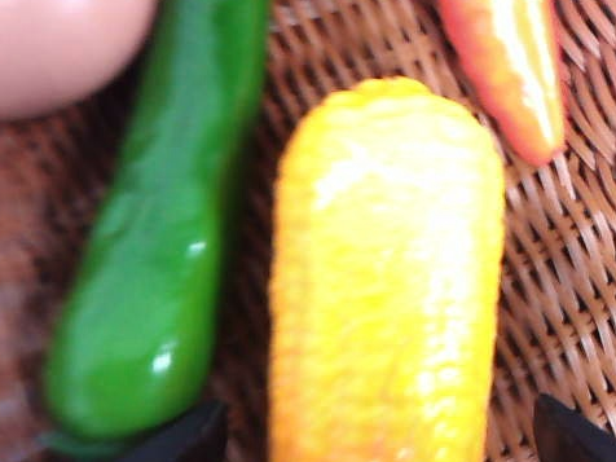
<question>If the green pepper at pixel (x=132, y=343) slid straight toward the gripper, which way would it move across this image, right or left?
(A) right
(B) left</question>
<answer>A</answer>
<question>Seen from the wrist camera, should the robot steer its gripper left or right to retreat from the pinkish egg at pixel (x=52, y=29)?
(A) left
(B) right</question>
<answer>B</answer>
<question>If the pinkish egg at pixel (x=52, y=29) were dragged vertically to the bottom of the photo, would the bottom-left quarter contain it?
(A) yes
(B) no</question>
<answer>A</answer>
